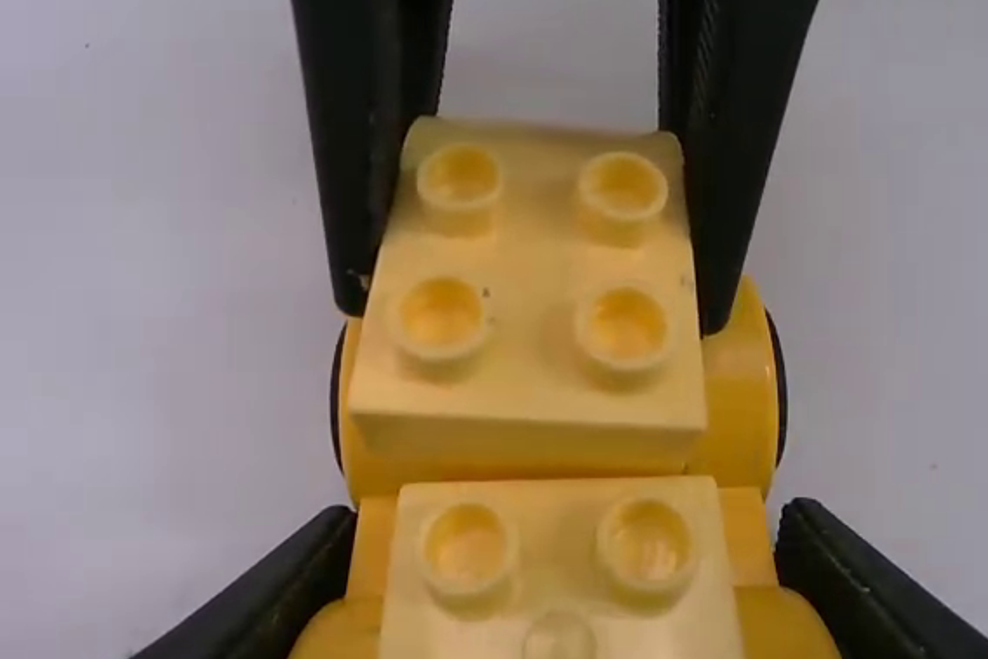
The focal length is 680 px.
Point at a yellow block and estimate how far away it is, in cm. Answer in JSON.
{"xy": [531, 336], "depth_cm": 6.7}
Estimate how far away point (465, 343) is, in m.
0.064
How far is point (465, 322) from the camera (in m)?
0.068
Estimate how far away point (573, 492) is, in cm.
6.7
